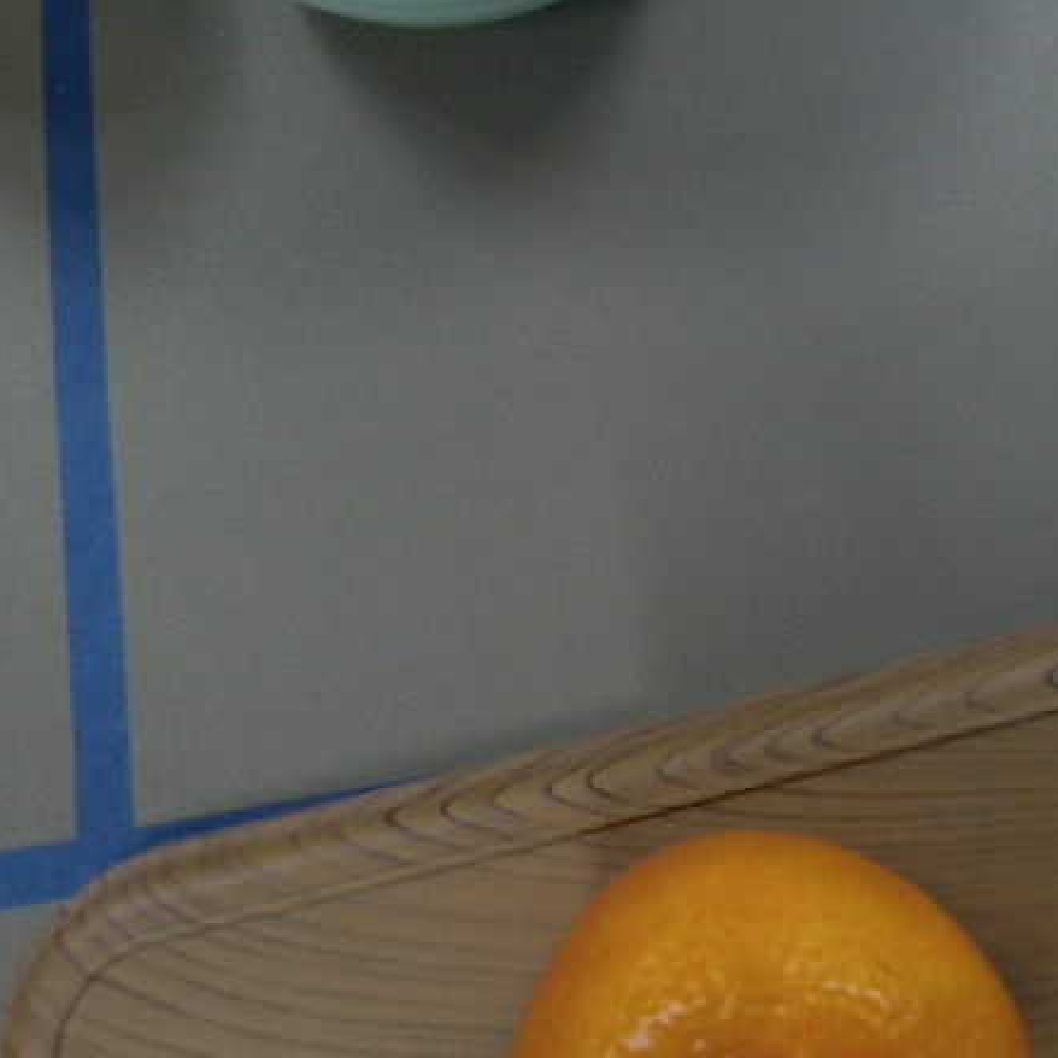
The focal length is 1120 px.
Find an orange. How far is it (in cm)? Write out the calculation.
Position in the image: (738, 943)
Edge pixels: (562, 944), (972, 944)
Apparent size = 972 - 562 = 410 px
Real size ~ 5.7 cm
Distance from the camera = focal length * real size / apparent size = 1120 * 5.7 / 410 = 15.6 cm
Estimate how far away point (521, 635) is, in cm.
20.8
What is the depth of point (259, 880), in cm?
18.7
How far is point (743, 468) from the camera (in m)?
0.215
